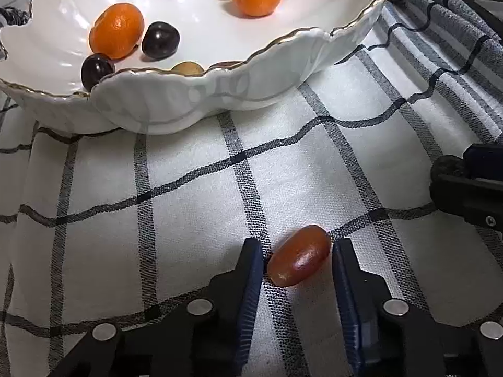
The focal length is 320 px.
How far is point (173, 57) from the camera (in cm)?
21.4
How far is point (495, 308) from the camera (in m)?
0.114
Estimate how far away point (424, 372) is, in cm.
5.2
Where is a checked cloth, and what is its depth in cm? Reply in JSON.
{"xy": [196, 187], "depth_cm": 15.3}
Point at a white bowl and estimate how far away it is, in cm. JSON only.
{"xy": [207, 103], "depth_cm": 13.1}
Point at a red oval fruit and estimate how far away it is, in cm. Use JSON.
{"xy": [299, 262], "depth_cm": 12.0}
